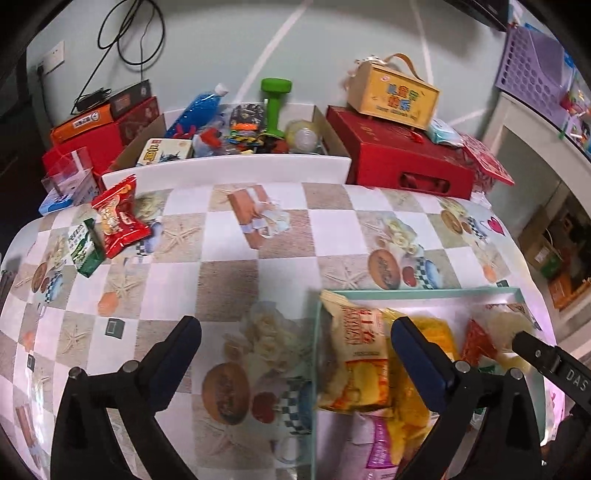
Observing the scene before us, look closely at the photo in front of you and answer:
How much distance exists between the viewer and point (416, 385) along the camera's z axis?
0.074 m

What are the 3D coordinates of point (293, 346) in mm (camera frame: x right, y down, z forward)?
(-1, 80, 185)

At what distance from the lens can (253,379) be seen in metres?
0.163

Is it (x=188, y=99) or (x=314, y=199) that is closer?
(x=314, y=199)

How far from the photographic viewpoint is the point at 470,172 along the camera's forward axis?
15.56 inches

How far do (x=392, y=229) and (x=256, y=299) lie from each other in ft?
0.626

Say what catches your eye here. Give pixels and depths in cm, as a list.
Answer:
- tray (414, 294): 19.3 cm
- red snack packet (118, 218): 19.2 cm
- yellow snack packet (360, 355): 14.0 cm

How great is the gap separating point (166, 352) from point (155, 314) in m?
0.143

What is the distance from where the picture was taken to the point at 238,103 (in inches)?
18.87

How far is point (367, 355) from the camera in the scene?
0.461 ft

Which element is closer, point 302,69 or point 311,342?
point 311,342

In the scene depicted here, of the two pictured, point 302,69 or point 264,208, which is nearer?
point 264,208

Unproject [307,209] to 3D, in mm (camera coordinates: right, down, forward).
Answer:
(17, -54, 278)

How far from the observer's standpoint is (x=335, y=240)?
10.11 inches

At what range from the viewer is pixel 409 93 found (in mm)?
387

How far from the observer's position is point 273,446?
0.129 meters

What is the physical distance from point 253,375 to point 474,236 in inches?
14.70

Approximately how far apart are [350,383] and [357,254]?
0.149 metres
